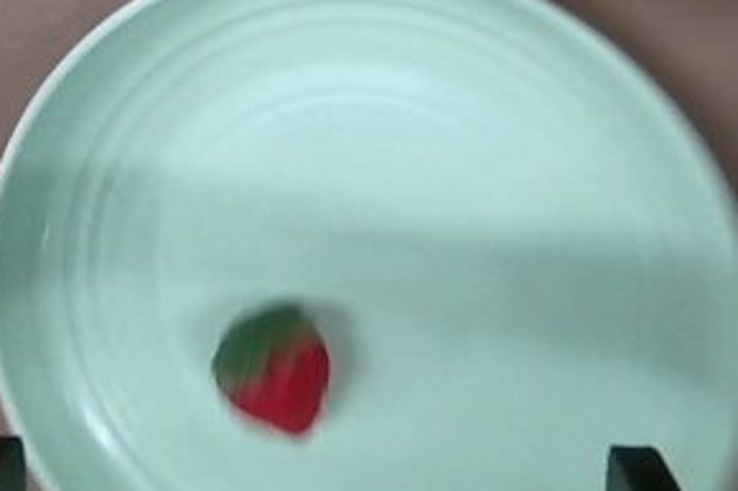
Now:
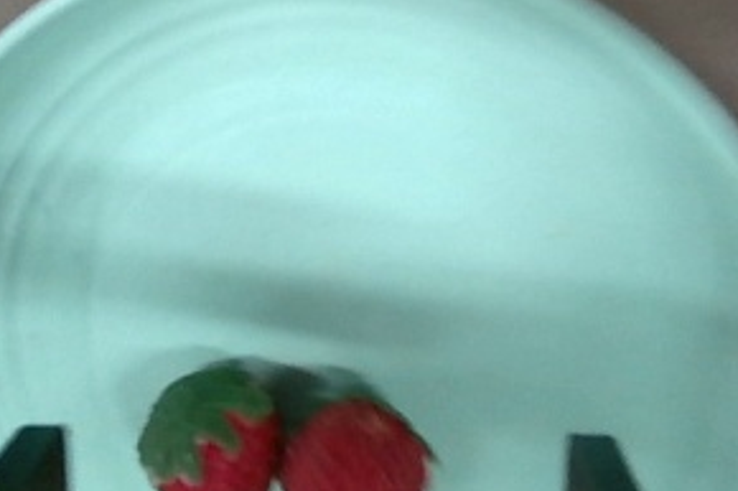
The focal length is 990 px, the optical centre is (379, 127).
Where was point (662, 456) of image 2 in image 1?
[632, 365]
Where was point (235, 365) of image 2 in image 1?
[280, 308]
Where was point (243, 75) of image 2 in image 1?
[265, 71]
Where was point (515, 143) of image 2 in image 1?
[487, 111]
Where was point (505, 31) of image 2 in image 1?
[467, 19]
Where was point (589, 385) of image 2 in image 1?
[566, 309]
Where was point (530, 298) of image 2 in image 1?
[511, 239]
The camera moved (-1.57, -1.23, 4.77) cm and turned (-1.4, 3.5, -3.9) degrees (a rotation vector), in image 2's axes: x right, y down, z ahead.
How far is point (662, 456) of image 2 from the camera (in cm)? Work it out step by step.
Same point in image 1: (632, 365)
Lens distortion: small
With the camera's turn undone = (632, 365) rotated by (1.4, -3.5, 3.9) degrees = (552, 351)
Shift in x = 552 − 662 = -110 px
Pixels from centre = 552 − 379 = 173 px
Depth = (focal length × move right − pixels from centre × move ahead) / shift = (990 × (-1.57) − 173 × 4.77) / (-110) = (-1554.3 − 825.21) / (-110) = -2379.51 / (-110) = 21.6 cm
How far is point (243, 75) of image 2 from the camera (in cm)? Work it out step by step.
Same point in image 1: (265, 71)
Lens distortion: small
With the camera's turn undone = (265, 71) rotated by (1.4, -3.5, 3.9) degrees = (208, 36)
Shift in y = 36 − 75 = -39 px
Pixels from centre = 36 − 127 = -91 px
Depth = (focal length × move down − pixels from centre × move ahead) / shift = (990 × (-1.23) − (-91) × 4.77) / (-39) = (-1217.7 − (-434.07)) / (-39) = -783.63 / (-39) = 20.1 cm
